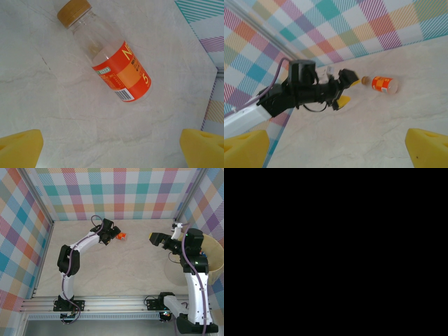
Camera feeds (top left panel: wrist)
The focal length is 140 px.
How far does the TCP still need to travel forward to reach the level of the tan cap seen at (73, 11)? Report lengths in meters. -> Along the tool axis, the tan cap seen at (73, 11) sits beyond the tool tip by 0.100 meters.
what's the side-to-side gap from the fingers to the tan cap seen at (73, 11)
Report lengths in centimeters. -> I need to move sideways to line up with the tan cap seen at (73, 11), and the move is 4.0 centimeters left.
